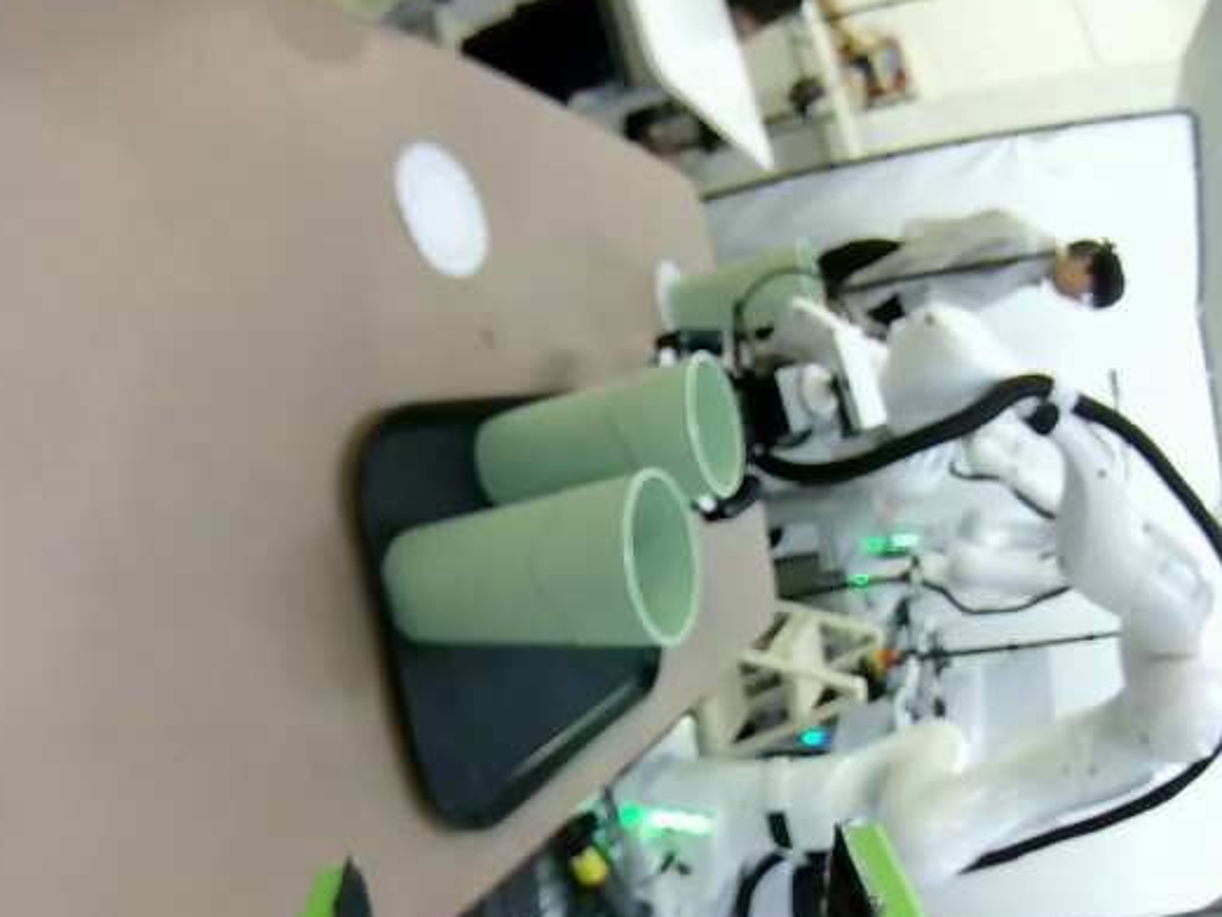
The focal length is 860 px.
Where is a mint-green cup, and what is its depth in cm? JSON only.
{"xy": [589, 566], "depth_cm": 39.1}
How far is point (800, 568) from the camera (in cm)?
272.6
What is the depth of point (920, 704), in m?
2.551
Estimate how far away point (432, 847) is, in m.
0.485
